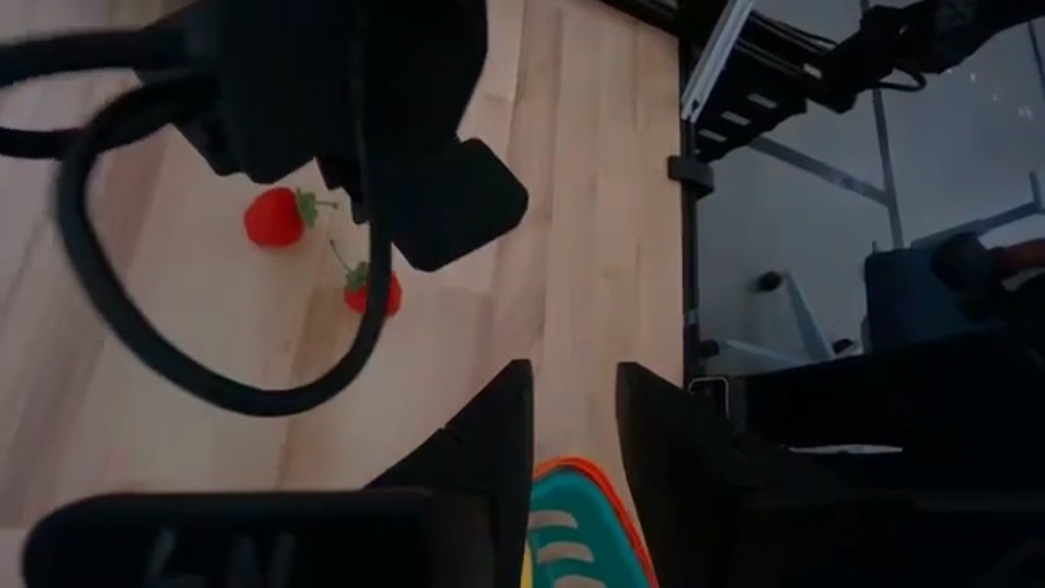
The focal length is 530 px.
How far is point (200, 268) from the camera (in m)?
0.354
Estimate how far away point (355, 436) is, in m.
0.370
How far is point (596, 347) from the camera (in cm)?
47.2
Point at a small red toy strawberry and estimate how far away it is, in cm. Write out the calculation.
Position in the image: (281, 213)
Opposite edges: (250, 240), (309, 192)
Apparent span = √((309 - 250)² + (240 - 192)²) = 76 px
Real span ≈ 5.2 cm
Depth = focal length · real span / apparent span = 530 · 5.2 / 76 = 36.3 cm
